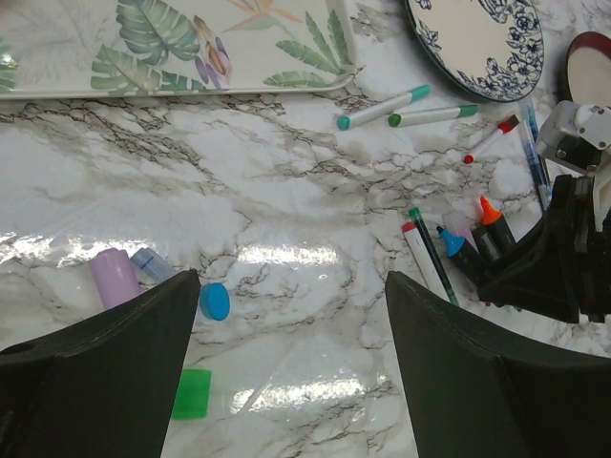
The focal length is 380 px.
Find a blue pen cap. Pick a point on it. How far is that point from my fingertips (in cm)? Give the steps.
Where the fingertips would meet: pixel (291, 280), depth ~ 14.9 cm
Blue pen cap: pixel (215, 304), depth ~ 25.0 cm
Ahead = object depth - fingertip depth = 25.0 - 14.9 = 10.1 cm
Right of the fingertips ~ -5.6 cm
Down from the fingertips ~ 2.9 cm
Straight-line distance = sqrt(ahead**2 + right**2 + down**2) = sqrt(10.1**2 + (-5.6)**2 + 2.9**2) = 11.9 cm
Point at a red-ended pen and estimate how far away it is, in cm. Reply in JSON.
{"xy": [506, 126], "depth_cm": 43.3}
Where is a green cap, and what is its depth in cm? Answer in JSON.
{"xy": [189, 403], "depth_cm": 25.0}
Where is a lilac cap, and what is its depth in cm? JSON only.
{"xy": [111, 267], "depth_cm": 23.9}
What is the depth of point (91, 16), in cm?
26.8
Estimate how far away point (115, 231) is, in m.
0.259
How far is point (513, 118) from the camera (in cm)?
43.9
